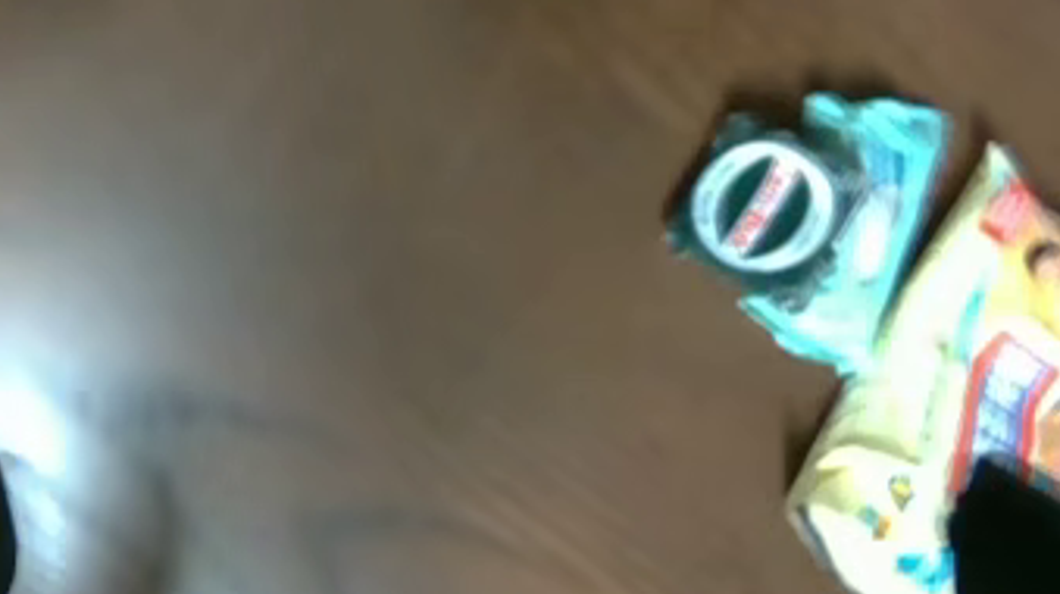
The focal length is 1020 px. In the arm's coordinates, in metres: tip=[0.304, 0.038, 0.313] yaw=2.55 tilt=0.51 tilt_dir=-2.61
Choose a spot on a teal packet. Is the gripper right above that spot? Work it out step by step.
Teal packet: at (823, 326)
Spot straight below the gripper: (279, 233)
Offset right in the picture ≈ 0.224 m
Offset up in the picture ≈ -0.037 m
Picture right, in the arm's axes = (cos(yaw), sin(yaw)) = (cos(2.55), sin(2.55)) = (-0.830, 0.558)
Picture up, in the arm's axes = (-sin(yaw), cos(yaw)) = (-0.558, -0.830)
Move = offset right × picture right + offset up × picture up = 0.224 × (-0.830, 0.558) + (-0.037) × (-0.558, -0.830) = (-0.165, 0.156) m
New position = tip + move = (0.304, 0.038) + (-0.165, 0.156) = (0.139, 0.194) m
Length of the move = √((-0.165)² + 0.156²) = 0.227 m
Lined up (within 0.02 m)? 0.227 ≥ 0.02, so no
